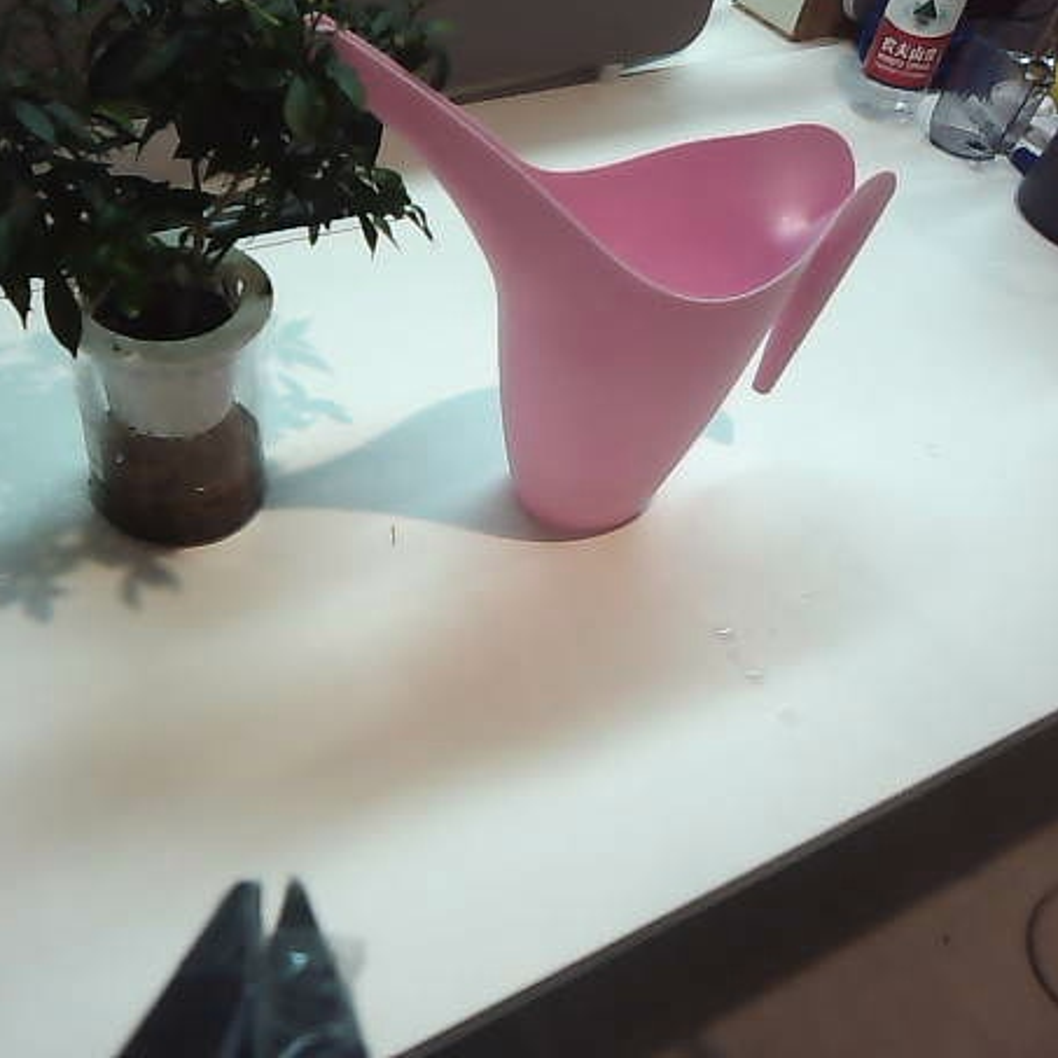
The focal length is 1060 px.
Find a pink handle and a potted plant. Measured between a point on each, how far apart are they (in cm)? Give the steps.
Pink handle: pixel (827, 265), depth ≈ 57.1 cm
Potted plant: pixel (143, 43), depth ≈ 42.5 cm
Difference in the image plane ≈ 34.0 cm
Depth difference = 57.1 - 42.5 = 14.6 cm
Straight-line distance = √(difference in the image plane² + depth difference²) = √(34.0² + 14.6²) = 37.0 cm
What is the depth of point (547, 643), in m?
0.578
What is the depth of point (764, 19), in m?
1.204
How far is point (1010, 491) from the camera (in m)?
0.692
